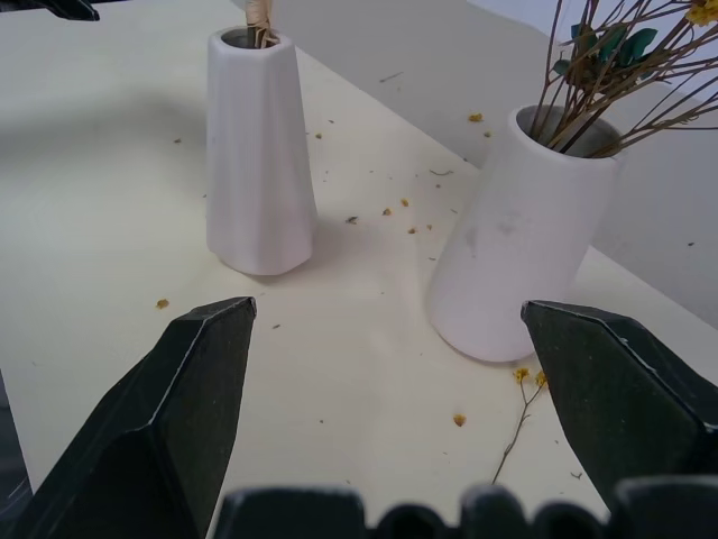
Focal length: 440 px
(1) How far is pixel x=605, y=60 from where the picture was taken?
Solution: 17.5cm
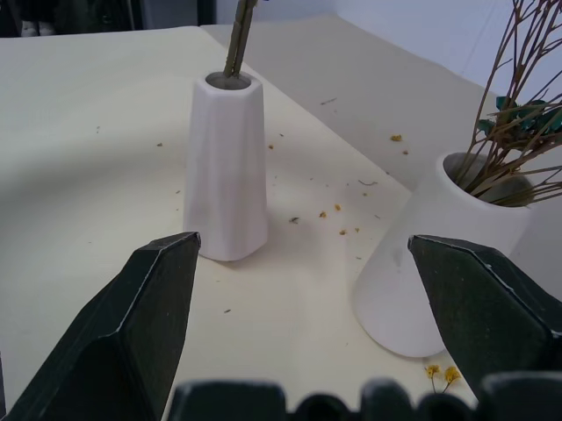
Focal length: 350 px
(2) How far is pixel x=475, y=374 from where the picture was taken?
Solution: 7.6cm
